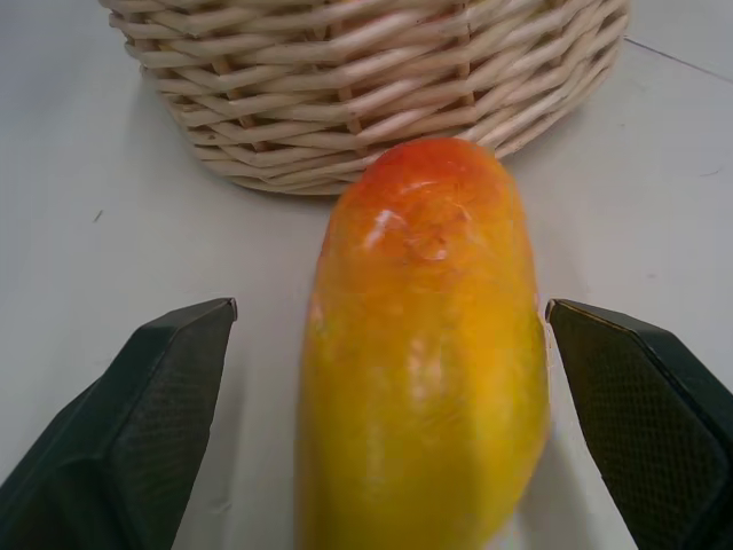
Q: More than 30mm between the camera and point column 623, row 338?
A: yep
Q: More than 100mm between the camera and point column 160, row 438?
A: nope
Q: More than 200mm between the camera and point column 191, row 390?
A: nope
